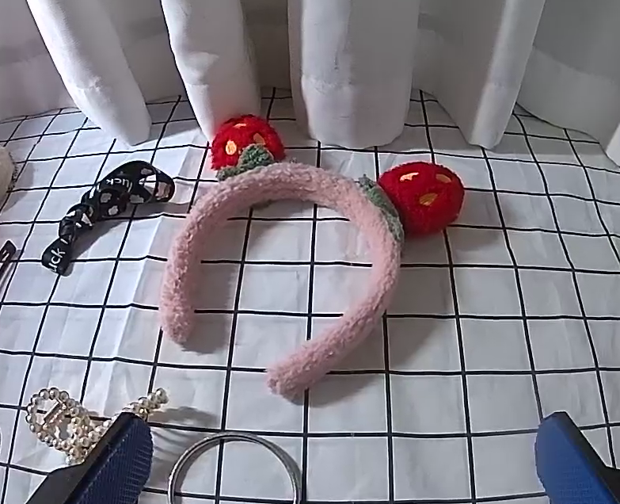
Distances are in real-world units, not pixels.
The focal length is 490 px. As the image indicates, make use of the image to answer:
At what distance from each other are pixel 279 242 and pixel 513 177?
201 millimetres

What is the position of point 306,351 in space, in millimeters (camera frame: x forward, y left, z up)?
(265, 2, -55)

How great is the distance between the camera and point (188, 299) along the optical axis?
11.66 inches

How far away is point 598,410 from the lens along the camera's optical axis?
25.5cm

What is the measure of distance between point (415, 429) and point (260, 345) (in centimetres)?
10.5

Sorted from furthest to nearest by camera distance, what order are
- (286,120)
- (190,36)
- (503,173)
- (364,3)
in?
(286,120) > (503,173) > (190,36) > (364,3)

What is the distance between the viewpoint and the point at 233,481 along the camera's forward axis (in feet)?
0.794

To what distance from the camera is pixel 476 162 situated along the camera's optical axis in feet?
1.273

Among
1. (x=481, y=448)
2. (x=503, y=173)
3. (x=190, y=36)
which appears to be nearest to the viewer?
(x=481, y=448)

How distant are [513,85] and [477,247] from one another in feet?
0.430

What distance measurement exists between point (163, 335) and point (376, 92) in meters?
0.228

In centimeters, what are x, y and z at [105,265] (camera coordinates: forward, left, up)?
(33.1, 14.8, -0.8)

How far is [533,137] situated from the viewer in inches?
16.14

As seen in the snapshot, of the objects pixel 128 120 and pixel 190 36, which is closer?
pixel 190 36

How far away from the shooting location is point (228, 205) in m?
0.338

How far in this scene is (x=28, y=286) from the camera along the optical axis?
32.3 cm

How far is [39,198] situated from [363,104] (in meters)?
0.284

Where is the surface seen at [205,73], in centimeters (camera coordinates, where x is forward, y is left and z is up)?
(34.2, 7.9, 13.4)

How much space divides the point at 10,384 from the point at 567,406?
362 mm

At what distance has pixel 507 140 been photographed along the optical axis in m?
0.406

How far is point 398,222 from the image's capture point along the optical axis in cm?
30.8

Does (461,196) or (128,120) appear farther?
(128,120)
